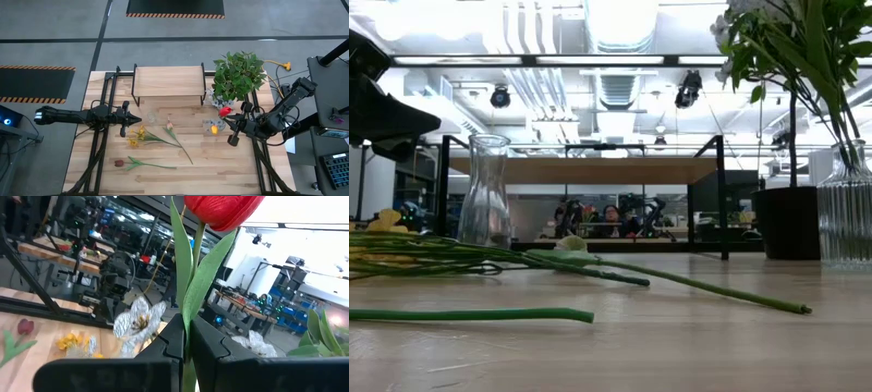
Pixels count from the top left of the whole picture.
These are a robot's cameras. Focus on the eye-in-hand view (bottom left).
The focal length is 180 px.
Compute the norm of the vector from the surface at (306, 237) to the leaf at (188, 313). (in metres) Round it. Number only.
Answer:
5.1
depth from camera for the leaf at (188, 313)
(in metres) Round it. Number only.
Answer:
0.1
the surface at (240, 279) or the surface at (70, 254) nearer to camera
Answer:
surface at (70, 254)
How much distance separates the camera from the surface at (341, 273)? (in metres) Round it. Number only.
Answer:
3.8
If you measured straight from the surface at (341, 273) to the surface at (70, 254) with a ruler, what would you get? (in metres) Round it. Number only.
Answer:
5.1
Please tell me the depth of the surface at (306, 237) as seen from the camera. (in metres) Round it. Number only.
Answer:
4.0
